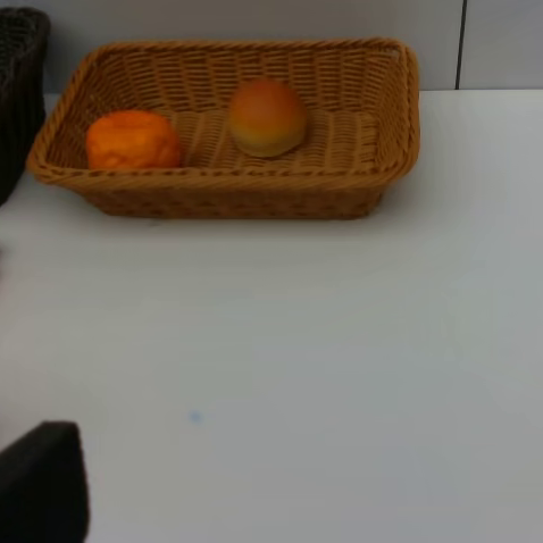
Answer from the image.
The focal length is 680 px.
Which side of the image centre has room free of the tan basket seen at (356,85), right or left? Answer: left
If the tan basket seen at (356,85) slid sideways at a constant speed, which way, right or left, would get it out of the photo sooner? Answer: right
